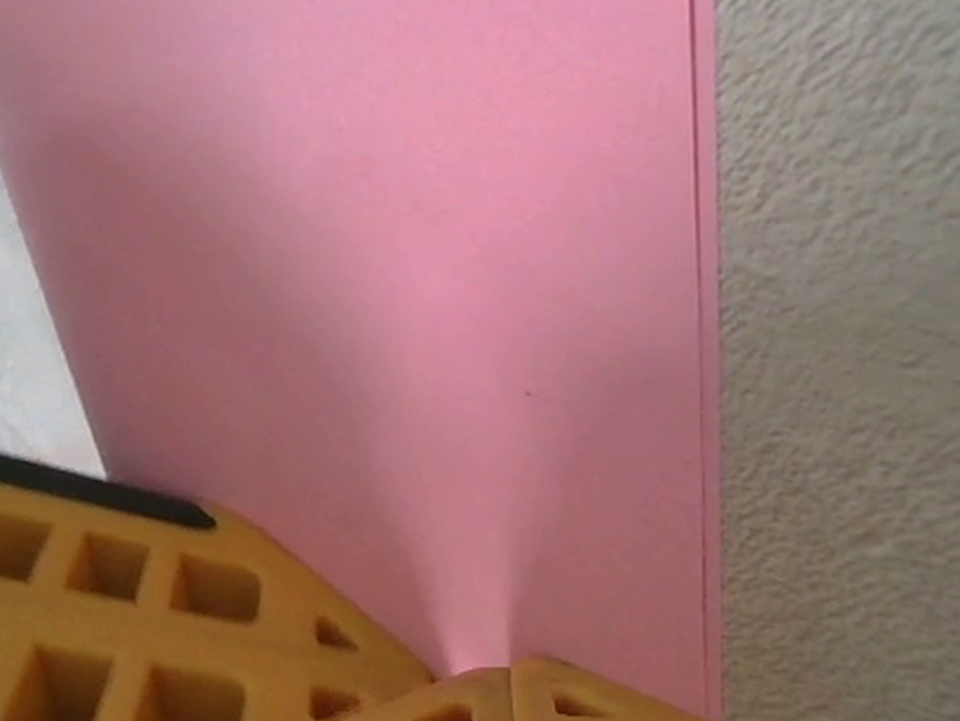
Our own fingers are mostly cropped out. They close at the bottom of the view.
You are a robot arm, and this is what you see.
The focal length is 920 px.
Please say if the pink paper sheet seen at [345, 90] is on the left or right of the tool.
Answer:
From what I can see, left.
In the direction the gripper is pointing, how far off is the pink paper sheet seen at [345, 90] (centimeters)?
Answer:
About 1.1 cm.
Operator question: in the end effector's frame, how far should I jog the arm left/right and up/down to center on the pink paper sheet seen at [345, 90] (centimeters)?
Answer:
It's 1.5 cm to the left and 5.9 cm up.
